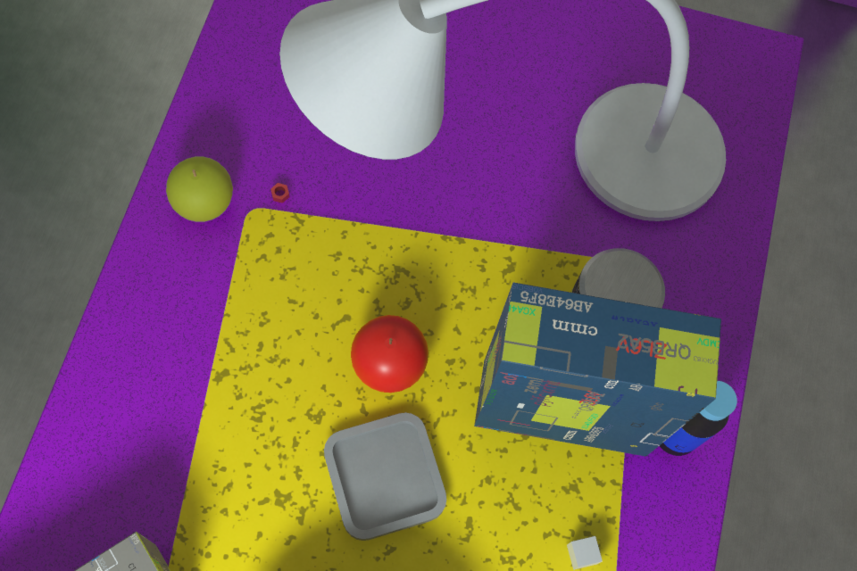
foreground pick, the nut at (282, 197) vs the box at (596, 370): The box
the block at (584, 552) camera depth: 908 millimeters
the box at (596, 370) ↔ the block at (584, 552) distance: 214 millimeters
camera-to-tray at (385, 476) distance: 940 millimeters
